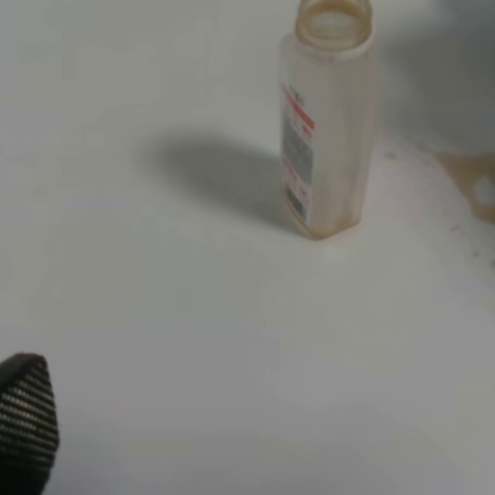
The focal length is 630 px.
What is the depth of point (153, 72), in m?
0.499
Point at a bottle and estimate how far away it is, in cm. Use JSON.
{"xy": [328, 118], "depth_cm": 31.1}
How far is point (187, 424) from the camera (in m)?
0.316
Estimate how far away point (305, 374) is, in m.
0.332
